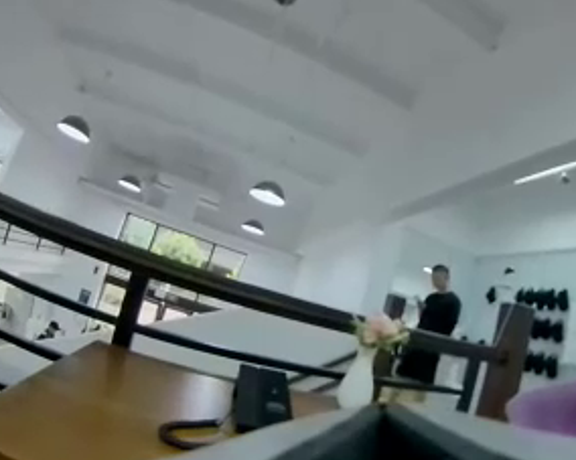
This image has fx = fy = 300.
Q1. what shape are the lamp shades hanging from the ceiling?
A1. domed, like half spheres

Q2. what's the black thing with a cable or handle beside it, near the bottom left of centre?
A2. it looks like a black desk telephone.

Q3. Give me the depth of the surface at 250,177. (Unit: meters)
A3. 7.03 m.

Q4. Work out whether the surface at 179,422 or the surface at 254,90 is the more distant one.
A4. The surface at 254,90.

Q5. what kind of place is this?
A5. it's a bright indoor space with a high white ceiling, hanging lamps and a dark railing.

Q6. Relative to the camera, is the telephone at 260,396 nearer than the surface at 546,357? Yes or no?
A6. Yes.

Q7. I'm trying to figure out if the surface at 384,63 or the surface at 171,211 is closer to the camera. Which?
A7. The surface at 384,63.

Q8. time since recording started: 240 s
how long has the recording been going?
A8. 240 seconds

